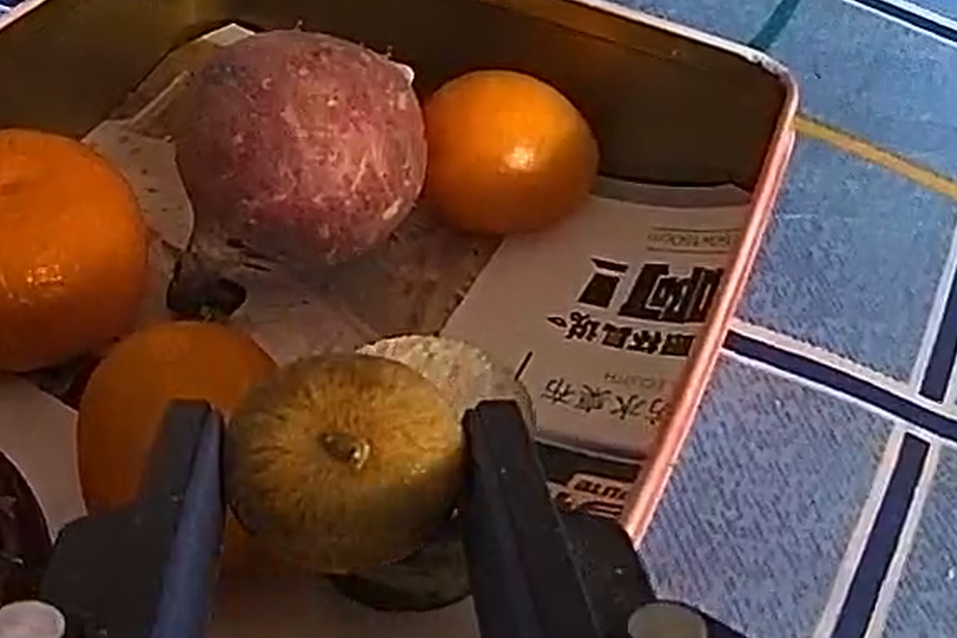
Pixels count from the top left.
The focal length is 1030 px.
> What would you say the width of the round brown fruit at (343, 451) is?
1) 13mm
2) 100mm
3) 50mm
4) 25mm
4
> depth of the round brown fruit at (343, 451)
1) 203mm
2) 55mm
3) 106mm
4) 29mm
3
